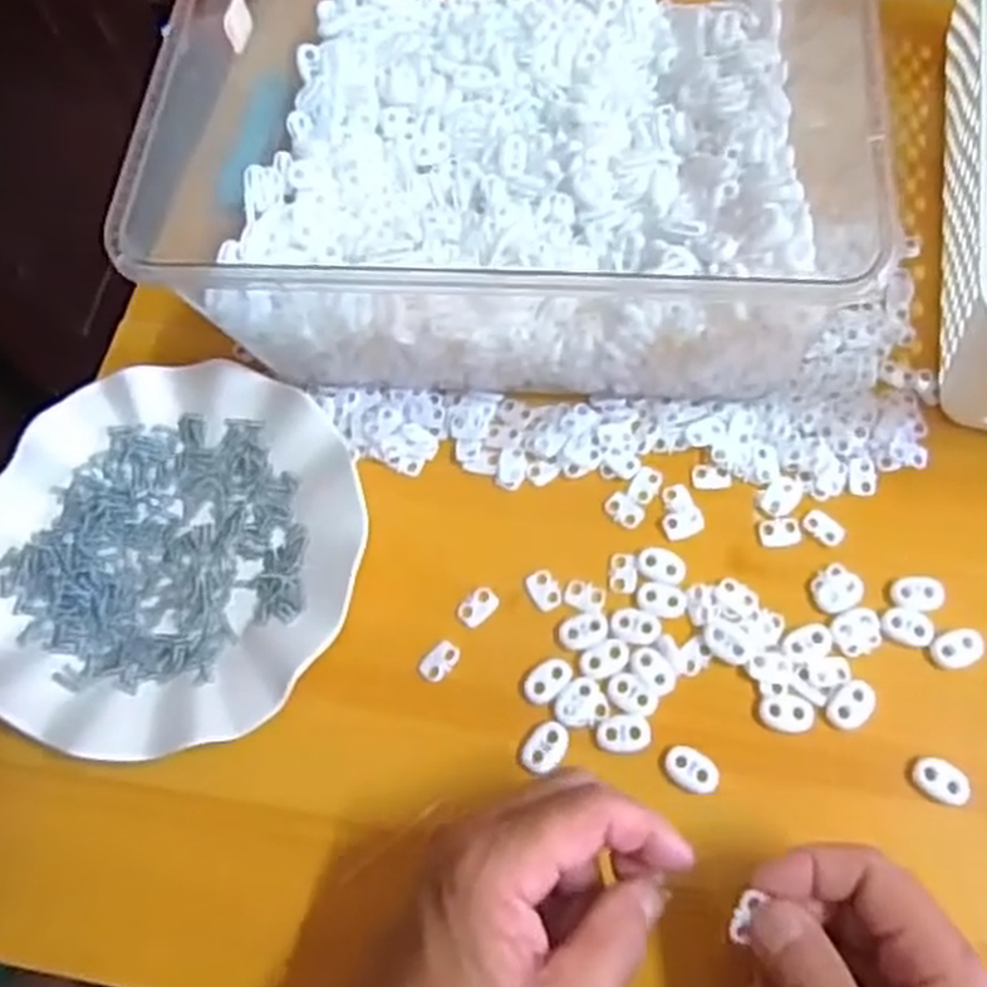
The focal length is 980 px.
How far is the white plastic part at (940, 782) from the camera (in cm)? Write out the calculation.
Edge pixels: (910, 766), (971, 797)
Actual size: about 2.9 cm
Apparent size = sqrt((971 - 910)^2 + (797 - 766)^2) = 68 px
Depth = focal length * actual size / apparent size = 980 * 2.9 / 68 = 41.8 cm
